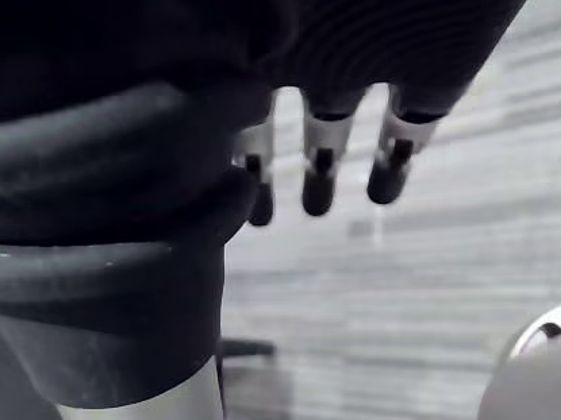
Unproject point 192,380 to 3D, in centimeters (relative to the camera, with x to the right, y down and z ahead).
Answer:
(-1.7, 3.2, 7.4)

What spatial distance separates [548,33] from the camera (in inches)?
24.32

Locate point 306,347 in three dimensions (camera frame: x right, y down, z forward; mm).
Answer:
(44, 236, 678)

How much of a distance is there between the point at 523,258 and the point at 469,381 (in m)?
0.184

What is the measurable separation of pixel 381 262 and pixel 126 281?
62.8cm

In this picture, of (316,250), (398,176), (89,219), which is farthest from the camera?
(316,250)

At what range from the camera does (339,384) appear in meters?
0.630

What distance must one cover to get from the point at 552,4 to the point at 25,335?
0.776m

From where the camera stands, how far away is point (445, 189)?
0.634 meters

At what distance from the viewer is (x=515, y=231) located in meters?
0.566

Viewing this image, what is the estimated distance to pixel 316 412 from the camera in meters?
0.634

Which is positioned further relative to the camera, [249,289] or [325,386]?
[249,289]

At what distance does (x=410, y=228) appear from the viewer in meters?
0.644

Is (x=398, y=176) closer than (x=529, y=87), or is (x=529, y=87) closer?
(x=398, y=176)

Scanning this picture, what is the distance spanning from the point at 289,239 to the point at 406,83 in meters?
0.666

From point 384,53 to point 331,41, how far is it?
12 mm

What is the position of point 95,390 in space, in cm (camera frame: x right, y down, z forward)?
(-3.1, 3.0, 6.6)

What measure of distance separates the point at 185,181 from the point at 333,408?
0.657m

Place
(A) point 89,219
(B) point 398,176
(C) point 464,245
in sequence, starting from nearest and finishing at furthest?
(A) point 89,219
(B) point 398,176
(C) point 464,245

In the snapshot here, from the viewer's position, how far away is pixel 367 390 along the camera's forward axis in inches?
23.77

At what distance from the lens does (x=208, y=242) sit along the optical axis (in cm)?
6.5

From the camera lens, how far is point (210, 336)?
0.075 m
